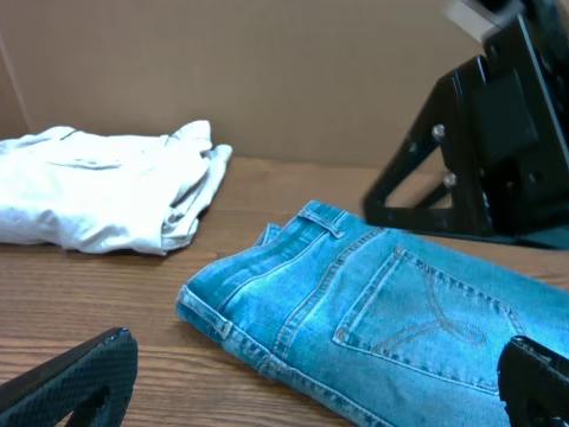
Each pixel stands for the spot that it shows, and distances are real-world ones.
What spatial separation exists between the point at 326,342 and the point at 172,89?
45.5 centimetres

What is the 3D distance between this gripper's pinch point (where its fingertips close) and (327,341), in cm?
18.6

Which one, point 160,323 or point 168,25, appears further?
point 168,25

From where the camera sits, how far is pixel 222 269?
1.021 ft

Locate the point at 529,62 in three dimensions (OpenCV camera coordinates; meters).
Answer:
(0.078, -0.048, 0.115)

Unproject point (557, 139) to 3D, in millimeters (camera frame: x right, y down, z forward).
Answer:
(81, -22, 106)

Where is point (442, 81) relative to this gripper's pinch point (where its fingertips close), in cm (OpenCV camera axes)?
(5.4, -8.6, 5.2)

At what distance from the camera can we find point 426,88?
54.0 cm

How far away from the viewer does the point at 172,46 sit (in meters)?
0.55

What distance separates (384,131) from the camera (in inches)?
22.81

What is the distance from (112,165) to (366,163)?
0.36 metres

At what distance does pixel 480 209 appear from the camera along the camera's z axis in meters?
0.13

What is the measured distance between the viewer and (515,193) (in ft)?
0.41

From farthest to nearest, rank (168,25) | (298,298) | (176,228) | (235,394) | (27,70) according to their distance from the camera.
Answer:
1. (27,70)
2. (168,25)
3. (176,228)
4. (298,298)
5. (235,394)

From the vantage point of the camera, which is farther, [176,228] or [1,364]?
[176,228]

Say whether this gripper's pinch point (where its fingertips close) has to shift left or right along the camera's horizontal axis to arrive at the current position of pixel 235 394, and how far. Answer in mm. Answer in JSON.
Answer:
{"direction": "left", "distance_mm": 41}

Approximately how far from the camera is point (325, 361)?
0.845 feet

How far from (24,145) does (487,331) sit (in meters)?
0.58

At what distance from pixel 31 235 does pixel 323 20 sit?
1.376 feet

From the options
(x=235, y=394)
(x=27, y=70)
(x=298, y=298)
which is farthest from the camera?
(x=27, y=70)

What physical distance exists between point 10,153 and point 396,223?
51.0cm

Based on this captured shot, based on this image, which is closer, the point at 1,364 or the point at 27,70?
the point at 1,364

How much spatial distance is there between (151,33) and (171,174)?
0.23 meters

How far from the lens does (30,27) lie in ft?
1.82

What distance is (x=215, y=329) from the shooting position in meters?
0.28

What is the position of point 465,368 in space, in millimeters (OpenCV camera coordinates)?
(129, 110, 261)

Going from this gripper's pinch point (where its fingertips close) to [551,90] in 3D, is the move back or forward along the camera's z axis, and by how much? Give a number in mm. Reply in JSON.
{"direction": "forward", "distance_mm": 19}
